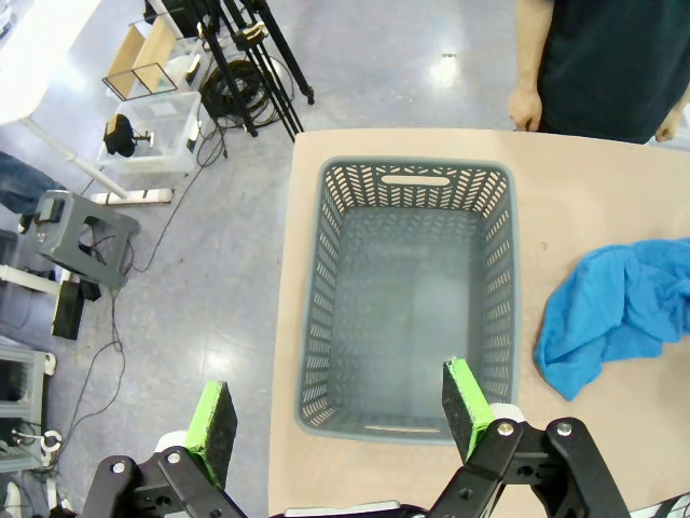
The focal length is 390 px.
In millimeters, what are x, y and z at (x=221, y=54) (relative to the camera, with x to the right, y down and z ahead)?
(-417, -712, 1152)

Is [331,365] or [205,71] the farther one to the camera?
[205,71]

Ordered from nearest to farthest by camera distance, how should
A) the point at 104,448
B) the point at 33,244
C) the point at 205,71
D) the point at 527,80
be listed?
the point at 527,80 → the point at 33,244 → the point at 104,448 → the point at 205,71

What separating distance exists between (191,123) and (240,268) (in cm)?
69.5

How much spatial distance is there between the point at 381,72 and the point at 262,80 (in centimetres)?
72.0

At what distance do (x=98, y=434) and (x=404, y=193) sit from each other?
1.741 metres

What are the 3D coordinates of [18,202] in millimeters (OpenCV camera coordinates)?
(-1679, -317, 1488)

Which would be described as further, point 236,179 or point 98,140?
point 98,140

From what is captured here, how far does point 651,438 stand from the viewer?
404 millimetres

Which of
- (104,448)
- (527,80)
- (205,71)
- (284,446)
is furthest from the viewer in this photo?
(205,71)

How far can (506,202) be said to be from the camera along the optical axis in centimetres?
41.6

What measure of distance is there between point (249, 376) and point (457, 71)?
1.581 m

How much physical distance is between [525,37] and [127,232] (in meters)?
1.664

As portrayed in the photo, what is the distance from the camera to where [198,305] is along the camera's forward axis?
4.877 ft

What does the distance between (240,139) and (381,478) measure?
61.10 inches

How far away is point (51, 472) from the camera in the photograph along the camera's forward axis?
137.3 cm

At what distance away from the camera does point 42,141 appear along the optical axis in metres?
2.052

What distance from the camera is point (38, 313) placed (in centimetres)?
162.5

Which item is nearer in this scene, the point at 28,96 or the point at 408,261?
the point at 408,261

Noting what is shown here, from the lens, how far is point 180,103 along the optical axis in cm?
165.7

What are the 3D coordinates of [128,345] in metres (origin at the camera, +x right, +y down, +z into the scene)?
(-0.934, 0.356, 1.491)

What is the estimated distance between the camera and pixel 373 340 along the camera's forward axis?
50.2 centimetres

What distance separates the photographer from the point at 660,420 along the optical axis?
0.408 m
